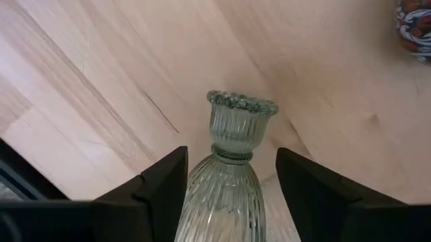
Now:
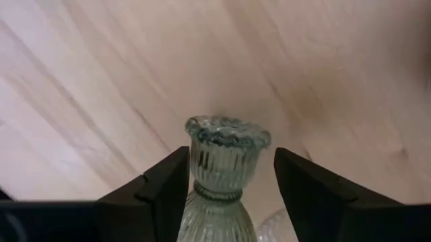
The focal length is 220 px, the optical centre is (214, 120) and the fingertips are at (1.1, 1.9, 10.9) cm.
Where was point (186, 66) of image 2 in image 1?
[185, 51]
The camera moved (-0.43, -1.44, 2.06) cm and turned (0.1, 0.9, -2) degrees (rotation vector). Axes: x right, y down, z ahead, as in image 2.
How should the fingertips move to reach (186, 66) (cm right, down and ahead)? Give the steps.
In image 1: (185, 51)
Lens distortion: small
With the camera's turn undone = (185, 51) rotated by (-0.1, -0.9, 2) degrees = (184, 50)
Parallax in y = 50 − 66 = -16 px
Pixels from centre = 50 − 120 = -70 px
Depth = (focal length × move down − pixels from centre × move ahead) / parallax = (220 × (-1.44) − (-70) × 2.06) / (-16) = (-316.8 − (-144.2)) / (-16) = -172.6 / (-16) = 10.8 cm
Right of the camera = (x − centre x) × depth / focal length = (186 − 214) × 10.8 / 220 = -1.4 cm
Down from the camera = (y − centre y) × depth / focal length = (66 − 120) × 10.8 / 220 = -2.7 cm
Offset = (right, down, depth) − fingertips = (-1.4, -2.7, 10.8) − (1.1, 1.9, 10.9) = (-2.5, -4.6, -0.1) cm
Between the fingers? no
